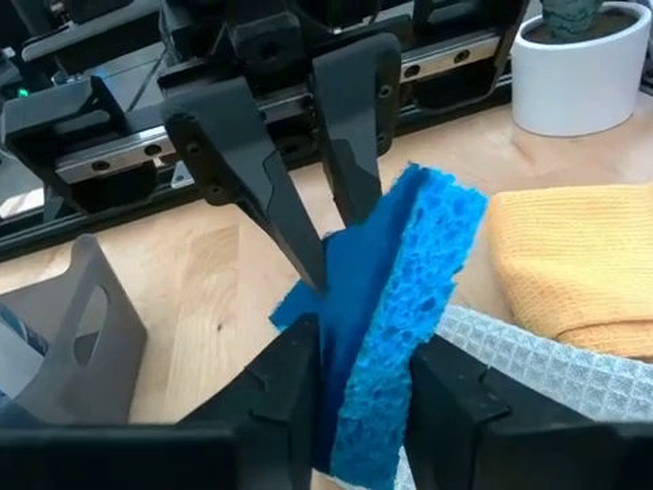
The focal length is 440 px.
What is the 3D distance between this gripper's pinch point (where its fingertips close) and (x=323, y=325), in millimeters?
7

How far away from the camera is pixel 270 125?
0.169 m

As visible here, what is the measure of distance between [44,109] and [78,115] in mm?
12

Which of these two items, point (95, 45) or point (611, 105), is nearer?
point (611, 105)

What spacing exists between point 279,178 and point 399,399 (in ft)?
0.261

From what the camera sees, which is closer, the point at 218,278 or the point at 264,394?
the point at 264,394

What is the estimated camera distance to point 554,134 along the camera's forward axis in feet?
1.233

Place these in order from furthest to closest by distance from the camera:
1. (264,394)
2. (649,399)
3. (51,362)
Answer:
(51,362) → (649,399) → (264,394)

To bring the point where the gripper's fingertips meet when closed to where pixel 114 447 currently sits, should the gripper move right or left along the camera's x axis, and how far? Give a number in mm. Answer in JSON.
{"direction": "left", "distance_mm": 22}

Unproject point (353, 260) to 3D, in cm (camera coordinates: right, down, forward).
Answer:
(0.6, 0.4, 11.0)

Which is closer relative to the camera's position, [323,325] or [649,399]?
[323,325]

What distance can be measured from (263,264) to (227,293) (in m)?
0.036

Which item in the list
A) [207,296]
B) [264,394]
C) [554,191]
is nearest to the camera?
[264,394]

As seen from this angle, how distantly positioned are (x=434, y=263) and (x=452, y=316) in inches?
5.80

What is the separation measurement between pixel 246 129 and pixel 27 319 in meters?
0.284

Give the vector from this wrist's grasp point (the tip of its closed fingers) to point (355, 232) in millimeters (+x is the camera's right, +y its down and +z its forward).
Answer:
(2, -24, 6)

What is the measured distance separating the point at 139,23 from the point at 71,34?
0.132 metres

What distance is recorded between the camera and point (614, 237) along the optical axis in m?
0.245

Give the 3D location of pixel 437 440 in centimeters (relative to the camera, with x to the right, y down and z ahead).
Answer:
(1.8, 3.3, 7.4)

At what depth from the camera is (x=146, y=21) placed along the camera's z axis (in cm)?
75.1

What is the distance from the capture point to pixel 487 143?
1.302 feet

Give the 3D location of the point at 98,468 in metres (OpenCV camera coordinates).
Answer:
(-0.019, 0.019, 0.035)

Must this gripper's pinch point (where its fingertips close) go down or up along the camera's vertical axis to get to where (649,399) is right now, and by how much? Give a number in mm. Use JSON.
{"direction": "down", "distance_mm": 38}

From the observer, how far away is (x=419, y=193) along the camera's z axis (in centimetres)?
8.6

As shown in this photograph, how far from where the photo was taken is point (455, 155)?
1.299ft

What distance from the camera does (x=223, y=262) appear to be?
36.7cm

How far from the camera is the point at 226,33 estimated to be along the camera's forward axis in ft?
0.486
